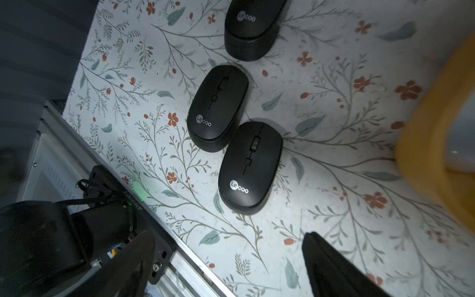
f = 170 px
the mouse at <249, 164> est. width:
0.056 m.
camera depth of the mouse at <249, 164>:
0.171 m.
